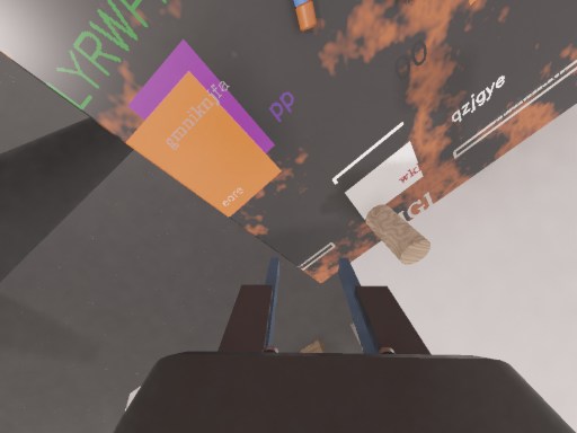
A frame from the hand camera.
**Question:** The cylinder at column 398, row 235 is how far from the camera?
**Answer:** Around 20 cm.

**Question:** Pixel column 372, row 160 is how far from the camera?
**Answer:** Around 20 cm.

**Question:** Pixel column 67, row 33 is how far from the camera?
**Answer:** Around 11 cm.

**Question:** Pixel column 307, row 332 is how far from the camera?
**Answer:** Around 202 cm.

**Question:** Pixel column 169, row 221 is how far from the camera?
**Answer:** Around 104 cm.

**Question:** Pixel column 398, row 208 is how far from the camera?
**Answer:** Around 25 cm.

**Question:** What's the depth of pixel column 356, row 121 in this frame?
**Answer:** Around 18 cm.

